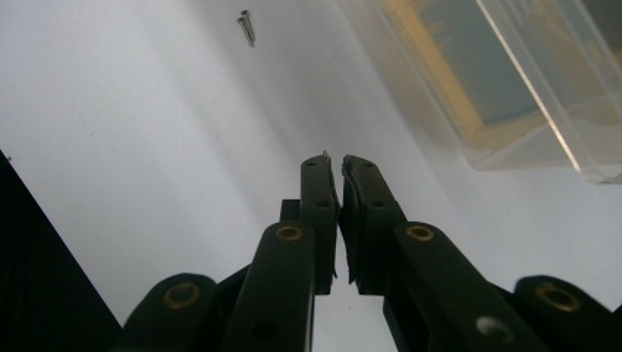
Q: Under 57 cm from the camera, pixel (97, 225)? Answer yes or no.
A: Yes
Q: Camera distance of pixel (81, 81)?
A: 24.0 cm
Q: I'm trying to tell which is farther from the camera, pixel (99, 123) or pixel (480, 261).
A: Pixel (480, 261)
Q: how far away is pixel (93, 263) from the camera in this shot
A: 23.6 cm
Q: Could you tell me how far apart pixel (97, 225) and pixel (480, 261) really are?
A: 32.0 cm
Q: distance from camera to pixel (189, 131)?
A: 25.2 cm
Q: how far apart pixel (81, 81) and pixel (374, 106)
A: 23.4 cm
